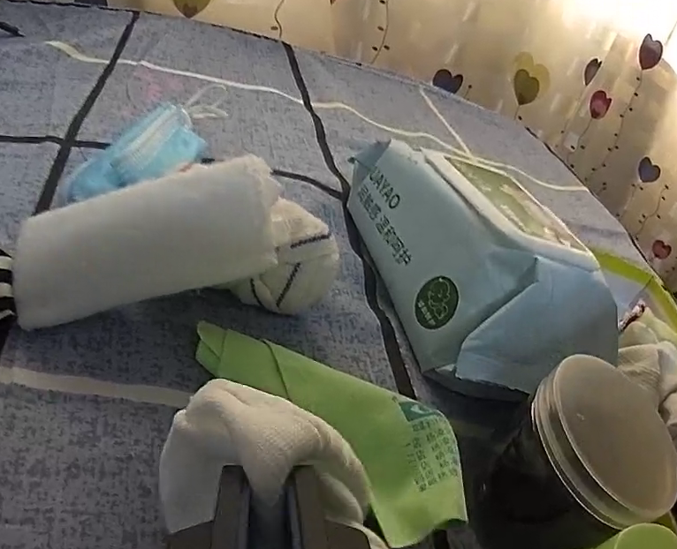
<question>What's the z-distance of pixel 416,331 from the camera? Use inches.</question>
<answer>9.4 inches</answer>
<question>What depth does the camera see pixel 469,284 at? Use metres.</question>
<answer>0.226 metres</answer>
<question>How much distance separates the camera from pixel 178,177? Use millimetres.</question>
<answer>188 millimetres</answer>
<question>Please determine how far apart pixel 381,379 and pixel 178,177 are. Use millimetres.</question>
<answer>116 millimetres</answer>
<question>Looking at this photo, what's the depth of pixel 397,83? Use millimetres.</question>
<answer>595 millimetres</answer>
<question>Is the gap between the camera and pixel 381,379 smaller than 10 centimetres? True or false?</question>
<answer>false</answer>
